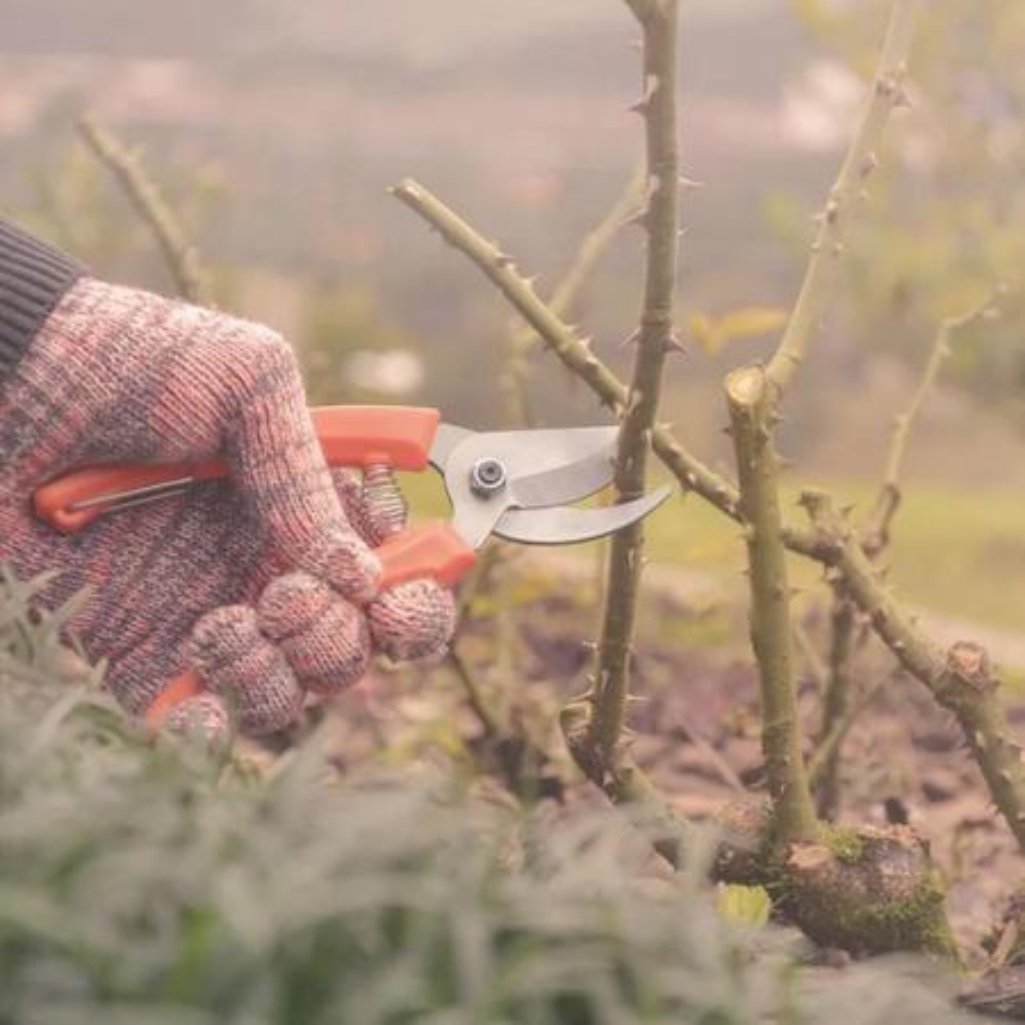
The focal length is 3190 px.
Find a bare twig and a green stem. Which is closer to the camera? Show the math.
Bare twig: at (875, 550), depth: about 121.8 cm
Green stem: at (768, 604), depth: about 100.4 cm
Compare the depths: 100.4 < 121.8
Answer: green stem
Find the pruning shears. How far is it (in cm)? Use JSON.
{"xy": [408, 443], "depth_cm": 97.3}
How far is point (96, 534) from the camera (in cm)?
94.8
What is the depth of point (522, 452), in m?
0.997
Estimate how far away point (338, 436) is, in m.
0.968
